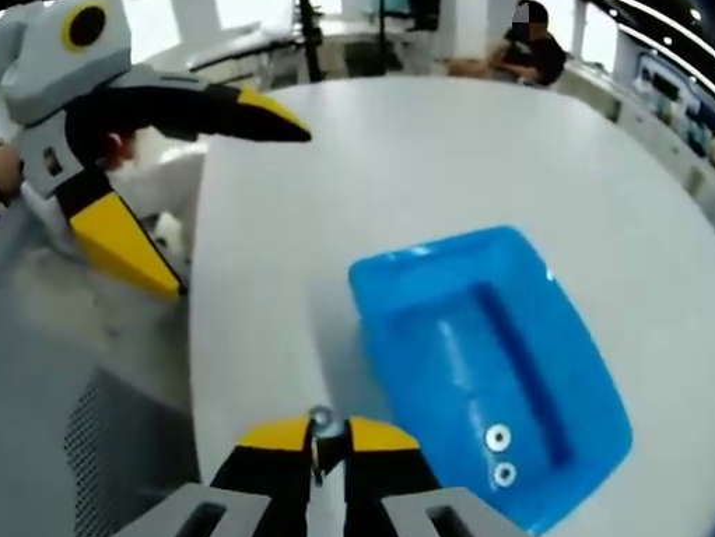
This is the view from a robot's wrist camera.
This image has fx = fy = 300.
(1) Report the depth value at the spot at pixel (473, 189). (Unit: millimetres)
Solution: About 300 mm.
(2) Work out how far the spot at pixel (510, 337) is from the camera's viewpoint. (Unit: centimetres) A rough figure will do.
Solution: About 19 cm.
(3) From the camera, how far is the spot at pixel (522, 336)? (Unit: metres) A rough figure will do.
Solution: About 0.18 m.
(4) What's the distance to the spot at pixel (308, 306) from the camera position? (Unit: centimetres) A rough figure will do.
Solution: About 21 cm.
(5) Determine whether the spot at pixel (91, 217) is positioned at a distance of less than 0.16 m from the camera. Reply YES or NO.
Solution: YES.
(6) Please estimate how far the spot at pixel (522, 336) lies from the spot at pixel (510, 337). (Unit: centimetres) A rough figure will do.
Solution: About 1 cm.
